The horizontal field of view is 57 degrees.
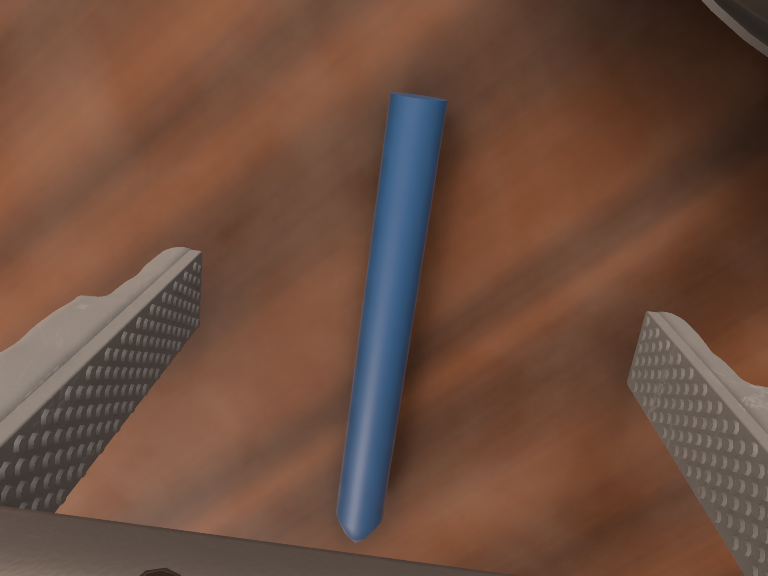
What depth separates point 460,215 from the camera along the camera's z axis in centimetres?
21.2

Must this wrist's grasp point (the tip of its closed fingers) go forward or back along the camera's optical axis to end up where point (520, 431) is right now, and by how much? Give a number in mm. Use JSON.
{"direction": "forward", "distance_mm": 27}

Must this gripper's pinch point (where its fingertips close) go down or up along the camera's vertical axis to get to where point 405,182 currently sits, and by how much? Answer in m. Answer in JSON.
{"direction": "up", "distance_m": 0.038}

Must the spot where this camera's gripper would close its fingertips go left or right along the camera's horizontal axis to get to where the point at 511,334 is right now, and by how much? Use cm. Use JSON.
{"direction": "right", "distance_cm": 3.0}

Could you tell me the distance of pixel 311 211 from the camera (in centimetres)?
21.3

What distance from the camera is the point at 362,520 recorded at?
230mm

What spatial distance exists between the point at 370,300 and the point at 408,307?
0.011 m

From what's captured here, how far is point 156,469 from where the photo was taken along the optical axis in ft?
0.805

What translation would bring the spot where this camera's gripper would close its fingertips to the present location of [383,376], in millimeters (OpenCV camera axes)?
(-10, 18, 5)

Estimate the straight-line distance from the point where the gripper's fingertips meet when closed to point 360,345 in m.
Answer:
0.020

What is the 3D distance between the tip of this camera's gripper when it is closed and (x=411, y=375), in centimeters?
2.9

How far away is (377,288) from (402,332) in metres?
0.016

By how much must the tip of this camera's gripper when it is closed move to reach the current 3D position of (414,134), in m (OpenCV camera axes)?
(-0.002, -0.050, -0.019)

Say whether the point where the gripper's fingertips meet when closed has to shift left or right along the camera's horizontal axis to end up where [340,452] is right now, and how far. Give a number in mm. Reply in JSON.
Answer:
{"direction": "left", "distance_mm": 25}

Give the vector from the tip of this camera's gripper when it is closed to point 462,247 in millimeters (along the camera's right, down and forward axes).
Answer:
(14, -21, 7)

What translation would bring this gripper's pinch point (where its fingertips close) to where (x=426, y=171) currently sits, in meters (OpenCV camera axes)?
(0.002, -0.041, -0.014)

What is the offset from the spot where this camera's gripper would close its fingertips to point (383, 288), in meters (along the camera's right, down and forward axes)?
(-0.010, -0.009, -0.004)

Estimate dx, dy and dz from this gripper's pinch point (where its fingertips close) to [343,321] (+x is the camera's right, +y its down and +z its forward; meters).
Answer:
(-0.023, 0.002, 0.017)

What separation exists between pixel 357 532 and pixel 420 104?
0.455 ft

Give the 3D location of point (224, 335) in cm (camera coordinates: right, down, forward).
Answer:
(-5.2, 1.5, 22.8)
